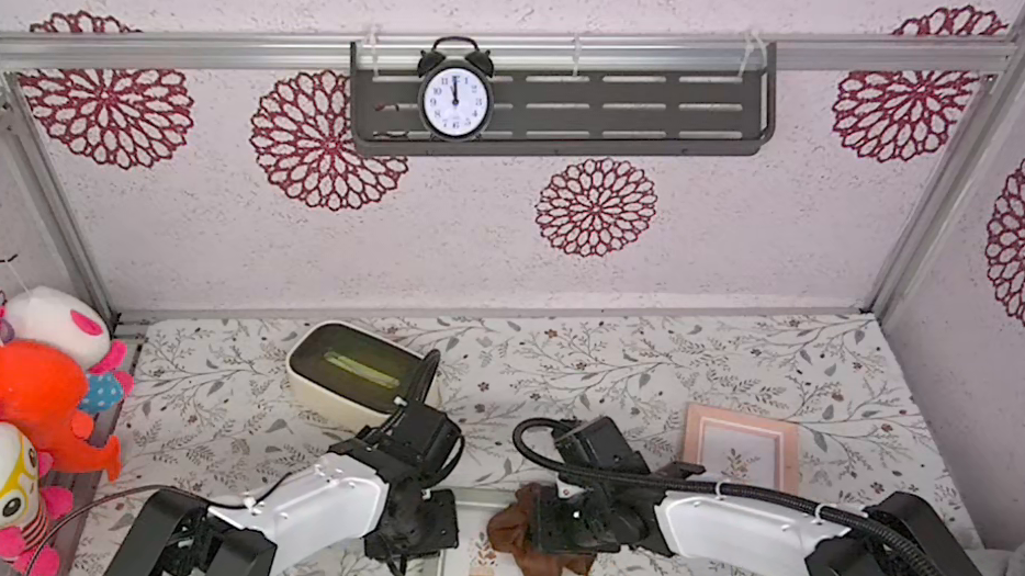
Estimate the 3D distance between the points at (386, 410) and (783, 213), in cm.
62.5
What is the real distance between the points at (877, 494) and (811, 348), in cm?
25.6
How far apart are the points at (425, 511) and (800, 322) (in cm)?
72.0
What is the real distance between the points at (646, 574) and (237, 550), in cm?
59.9
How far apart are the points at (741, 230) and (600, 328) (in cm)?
24.2
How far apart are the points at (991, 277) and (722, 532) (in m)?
0.674
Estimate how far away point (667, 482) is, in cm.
71.6
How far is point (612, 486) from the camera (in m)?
0.770
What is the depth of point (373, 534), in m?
0.697
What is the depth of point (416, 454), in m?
0.780
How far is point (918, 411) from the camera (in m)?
1.122
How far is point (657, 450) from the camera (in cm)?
108.6
